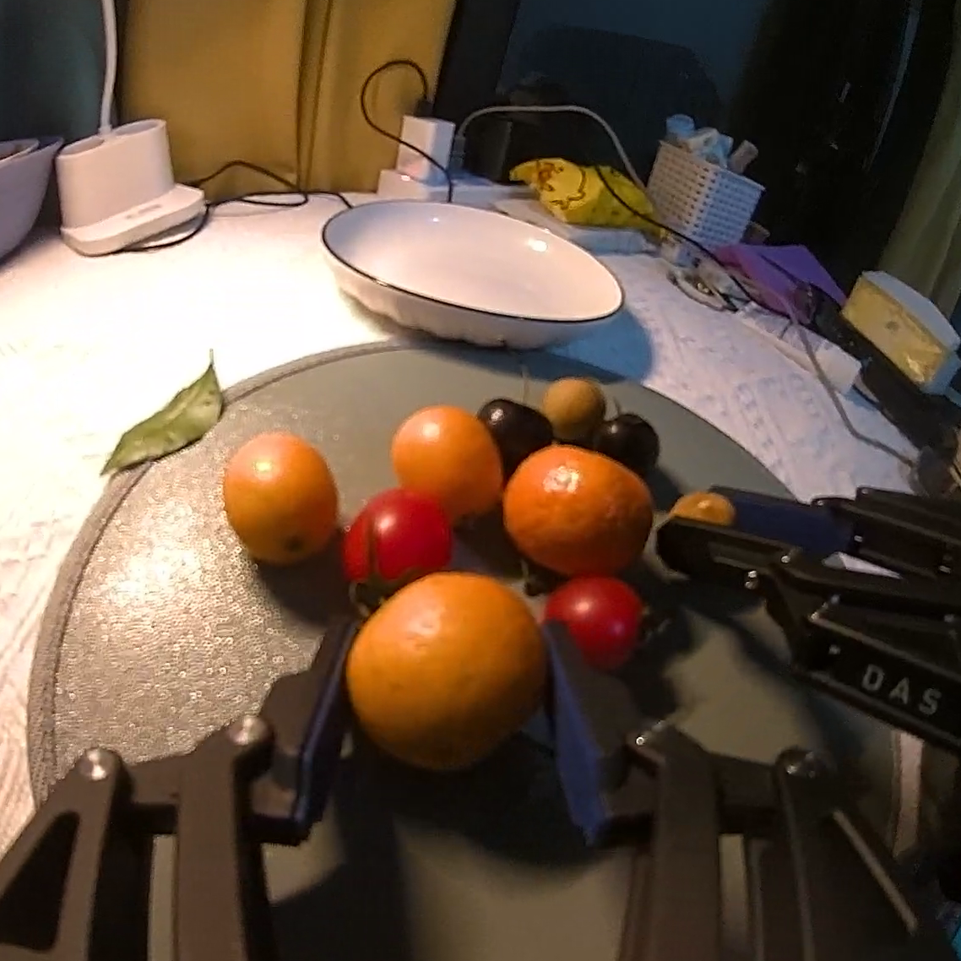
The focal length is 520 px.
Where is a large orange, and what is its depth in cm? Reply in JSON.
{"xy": [575, 510], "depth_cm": 13.4}
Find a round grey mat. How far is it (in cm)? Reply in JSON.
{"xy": [153, 637], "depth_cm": 11.9}
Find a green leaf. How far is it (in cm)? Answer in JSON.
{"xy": [170, 421], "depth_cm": 17.1}
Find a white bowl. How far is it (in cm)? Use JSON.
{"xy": [474, 265], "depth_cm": 30.8}
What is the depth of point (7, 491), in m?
0.135
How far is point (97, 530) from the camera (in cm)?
13.5
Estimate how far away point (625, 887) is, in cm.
9.9
